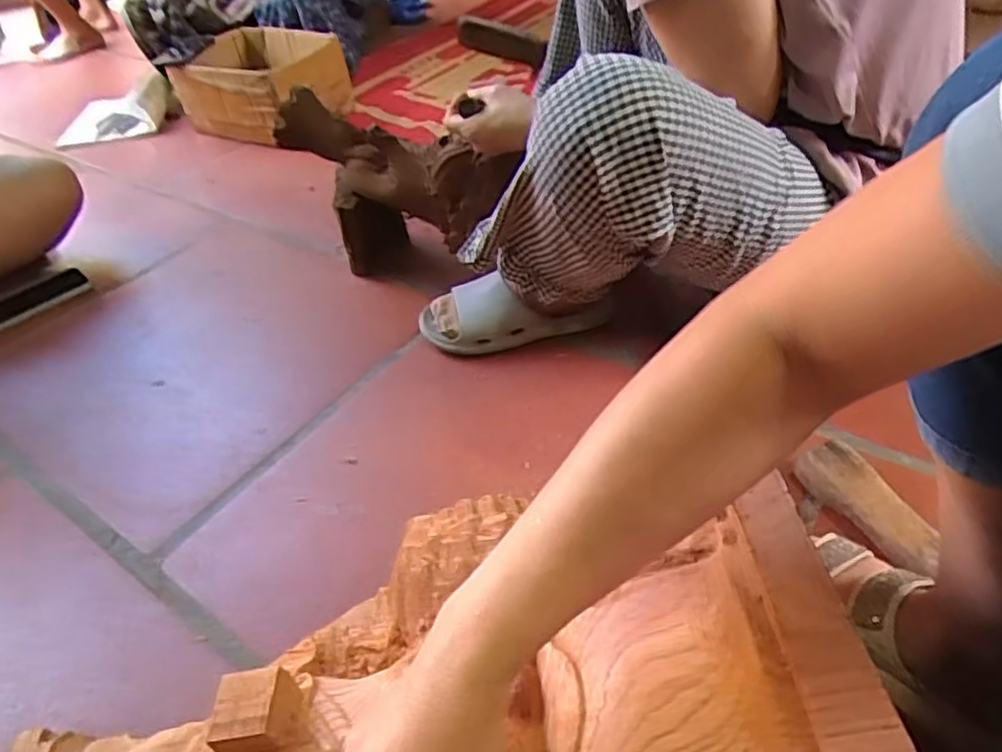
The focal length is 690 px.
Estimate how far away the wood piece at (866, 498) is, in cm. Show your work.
Edge pixels: (807, 447), (935, 575)
Actual size ≈ 16.4 cm
Size in pixels = √((935 − 807)² + (575 − 447)²) = 181 px
Distance = focal length × actual size / size in pixels = 690 × 16.4 / 181 = 62.5 cm
